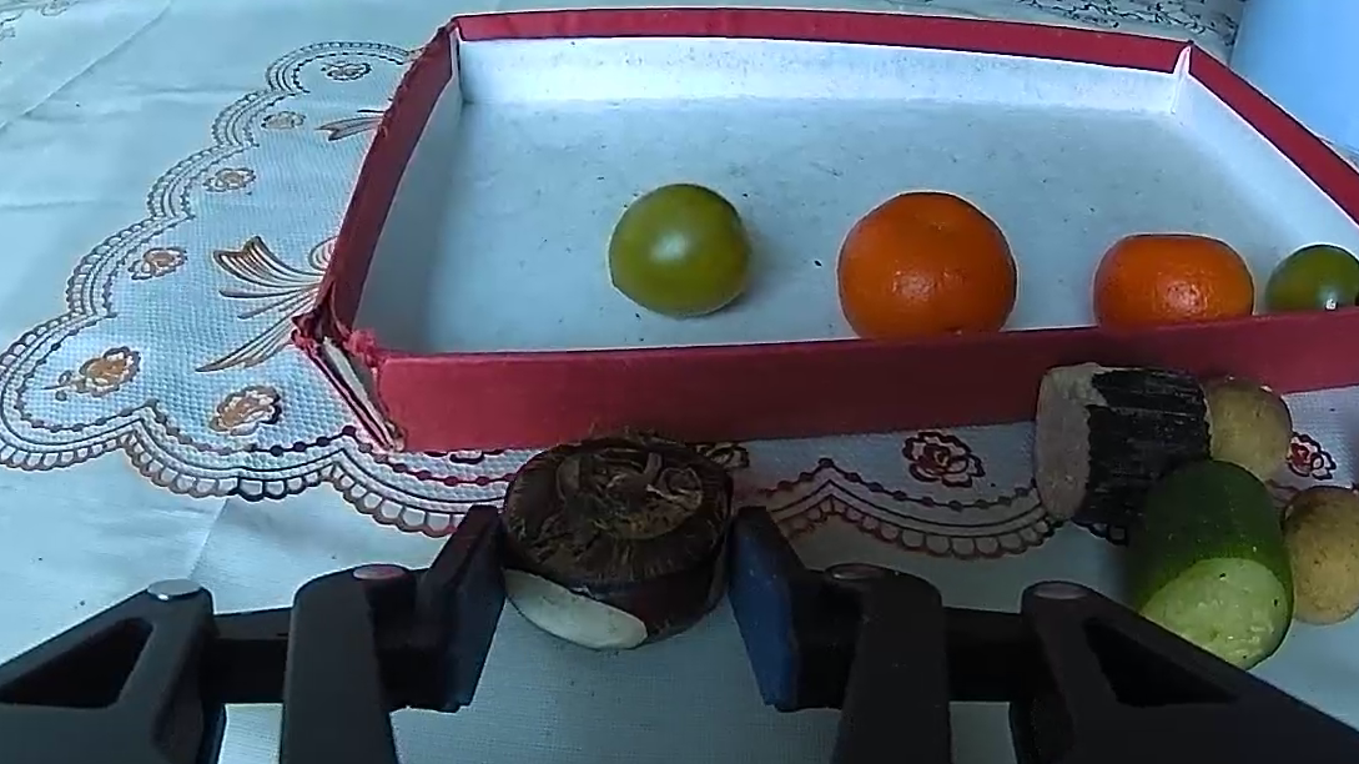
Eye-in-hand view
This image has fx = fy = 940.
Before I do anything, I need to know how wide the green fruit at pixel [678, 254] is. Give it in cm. 3.4 cm
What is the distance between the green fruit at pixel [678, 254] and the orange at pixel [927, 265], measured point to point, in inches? 2.3 in
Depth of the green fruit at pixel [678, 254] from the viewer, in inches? 8.7 in
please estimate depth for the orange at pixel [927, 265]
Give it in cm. 20.5 cm
